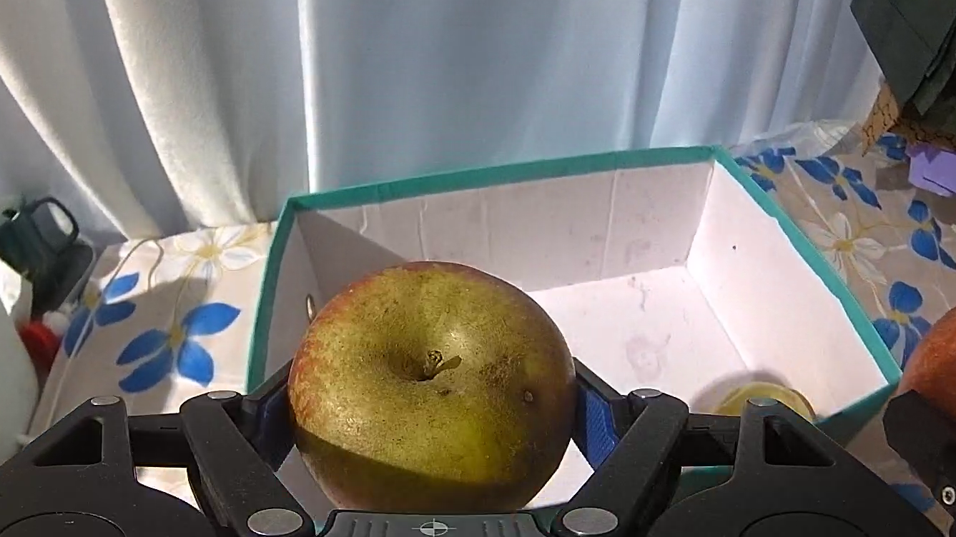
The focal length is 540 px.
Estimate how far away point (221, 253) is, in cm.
44.7
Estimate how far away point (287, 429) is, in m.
0.11
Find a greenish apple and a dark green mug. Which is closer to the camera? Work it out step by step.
Greenish apple: at (432, 390), depth ~ 10.2 cm
Dark green mug: at (7, 226), depth ~ 37.1 cm
Compare the depths: 10.2 < 37.1
Closer to the camera: greenish apple
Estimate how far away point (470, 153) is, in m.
0.48
